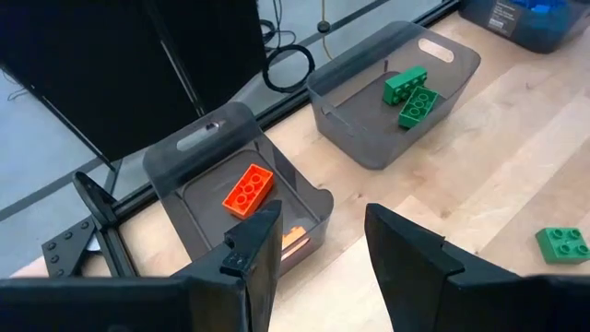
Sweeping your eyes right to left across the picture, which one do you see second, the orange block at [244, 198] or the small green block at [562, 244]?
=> the orange block
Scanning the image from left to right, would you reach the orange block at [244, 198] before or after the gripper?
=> before
